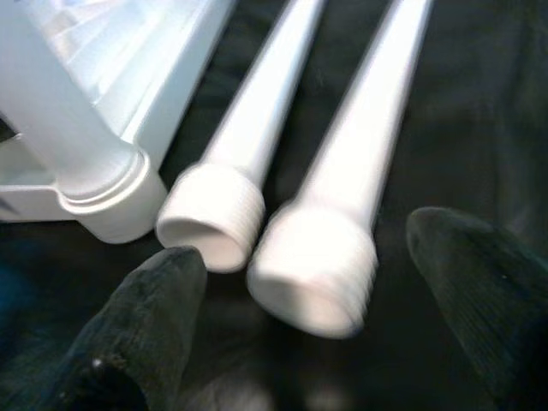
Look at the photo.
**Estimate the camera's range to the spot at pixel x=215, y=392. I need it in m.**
roughly 0.139 m

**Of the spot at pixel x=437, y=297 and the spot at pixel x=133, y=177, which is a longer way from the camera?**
the spot at pixel x=133, y=177

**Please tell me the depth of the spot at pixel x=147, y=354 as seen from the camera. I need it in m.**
roughly 0.062 m

